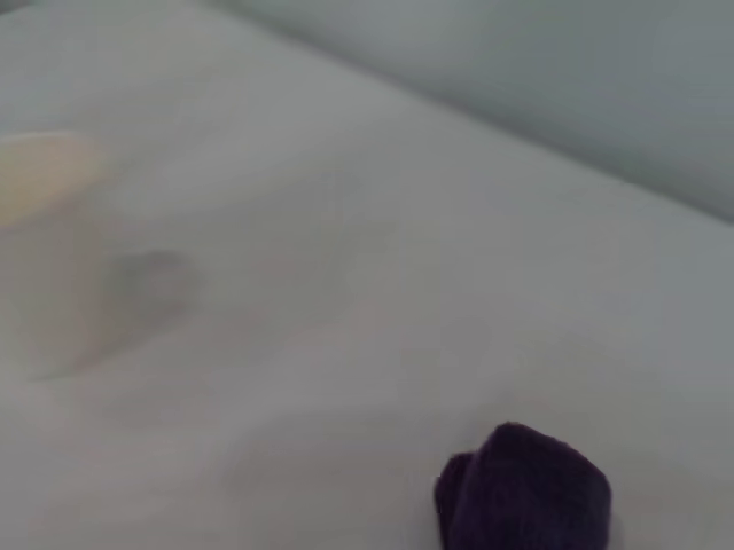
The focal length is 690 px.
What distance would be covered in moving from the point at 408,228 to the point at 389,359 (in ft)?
0.330

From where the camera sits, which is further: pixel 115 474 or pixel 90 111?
pixel 90 111

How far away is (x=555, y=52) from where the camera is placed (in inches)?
18.22

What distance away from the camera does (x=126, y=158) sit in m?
0.467

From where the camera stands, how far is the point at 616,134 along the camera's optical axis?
0.461 metres

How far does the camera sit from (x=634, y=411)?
0.313m

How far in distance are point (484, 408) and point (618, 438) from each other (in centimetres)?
5.8

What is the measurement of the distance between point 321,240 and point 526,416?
0.522 ft

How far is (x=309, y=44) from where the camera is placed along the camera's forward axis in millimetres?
619

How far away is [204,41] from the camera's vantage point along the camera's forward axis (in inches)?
23.60

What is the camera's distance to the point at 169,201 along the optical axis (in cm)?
43.1

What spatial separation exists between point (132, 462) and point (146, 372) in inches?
1.91

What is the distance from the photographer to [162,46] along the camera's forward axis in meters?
0.592

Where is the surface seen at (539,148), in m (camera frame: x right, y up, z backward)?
(0.110, 0.086, -0.464)

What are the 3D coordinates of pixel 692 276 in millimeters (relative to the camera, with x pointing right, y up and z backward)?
(172, 0, -379)

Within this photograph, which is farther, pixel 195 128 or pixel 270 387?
pixel 195 128

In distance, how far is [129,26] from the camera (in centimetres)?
62.4

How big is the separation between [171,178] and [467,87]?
0.229 metres

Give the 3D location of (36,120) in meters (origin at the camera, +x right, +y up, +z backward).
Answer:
(-0.244, 0.112, -0.505)

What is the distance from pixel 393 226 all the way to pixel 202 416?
0.523 ft

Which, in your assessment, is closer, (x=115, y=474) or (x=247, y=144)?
(x=115, y=474)
